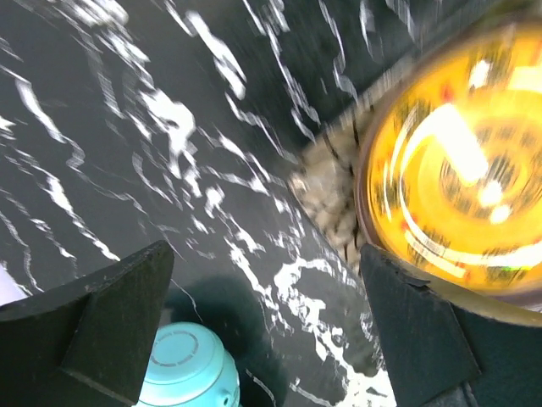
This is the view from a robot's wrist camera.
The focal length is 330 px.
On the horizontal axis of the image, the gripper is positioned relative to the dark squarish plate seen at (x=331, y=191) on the left.
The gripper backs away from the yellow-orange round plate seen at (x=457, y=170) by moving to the left.
